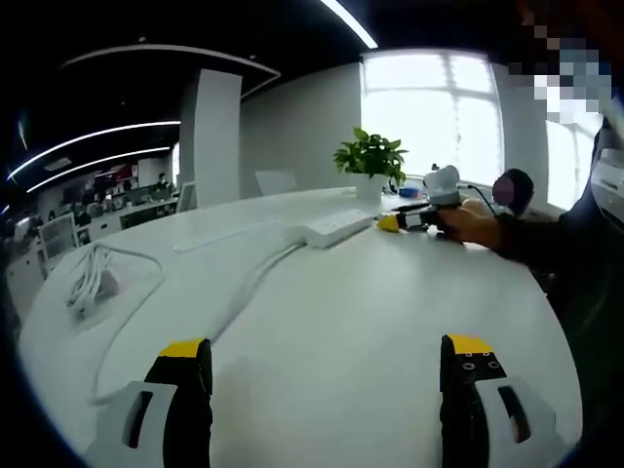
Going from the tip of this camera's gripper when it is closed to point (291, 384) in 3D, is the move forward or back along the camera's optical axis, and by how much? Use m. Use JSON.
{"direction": "back", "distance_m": 0.021}

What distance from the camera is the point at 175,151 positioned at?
12.756 ft

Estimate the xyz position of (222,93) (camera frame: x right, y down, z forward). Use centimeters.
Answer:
(-150.5, -233.8, 227.9)

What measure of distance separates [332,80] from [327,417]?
2.97 meters

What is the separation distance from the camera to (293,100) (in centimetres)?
239.1

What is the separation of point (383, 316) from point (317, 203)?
0.67 m

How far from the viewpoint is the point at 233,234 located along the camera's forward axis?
395 mm

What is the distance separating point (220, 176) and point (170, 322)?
310.8 cm

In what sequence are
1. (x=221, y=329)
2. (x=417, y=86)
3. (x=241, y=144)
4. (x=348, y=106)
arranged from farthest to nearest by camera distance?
1. (x=241, y=144)
2. (x=348, y=106)
3. (x=417, y=86)
4. (x=221, y=329)

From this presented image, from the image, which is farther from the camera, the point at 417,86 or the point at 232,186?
the point at 232,186

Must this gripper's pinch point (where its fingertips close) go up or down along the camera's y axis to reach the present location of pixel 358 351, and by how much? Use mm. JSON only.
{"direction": "down", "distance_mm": 25}

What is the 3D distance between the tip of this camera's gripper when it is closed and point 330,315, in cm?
4.9

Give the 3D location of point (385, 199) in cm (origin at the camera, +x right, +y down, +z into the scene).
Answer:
(31.9, -21.9, 95.2)

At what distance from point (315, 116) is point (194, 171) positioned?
5.925ft

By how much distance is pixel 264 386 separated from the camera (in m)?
0.10

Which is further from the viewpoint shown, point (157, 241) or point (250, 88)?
point (250, 88)

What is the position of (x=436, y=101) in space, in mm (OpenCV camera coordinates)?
(1298, -1591, 1614)

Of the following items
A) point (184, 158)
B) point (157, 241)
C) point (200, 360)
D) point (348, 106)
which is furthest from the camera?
point (184, 158)

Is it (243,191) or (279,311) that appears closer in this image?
(279,311)

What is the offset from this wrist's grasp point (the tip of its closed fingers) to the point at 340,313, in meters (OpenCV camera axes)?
(0.021, 0.010, 0.048)

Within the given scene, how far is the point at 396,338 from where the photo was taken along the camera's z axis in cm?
13.9

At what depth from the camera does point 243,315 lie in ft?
0.54

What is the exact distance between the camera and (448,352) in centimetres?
8.2

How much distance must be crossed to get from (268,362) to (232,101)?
11.844 feet

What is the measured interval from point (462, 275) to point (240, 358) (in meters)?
0.27

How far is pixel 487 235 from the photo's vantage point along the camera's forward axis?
12.07 inches

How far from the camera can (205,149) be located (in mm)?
2381
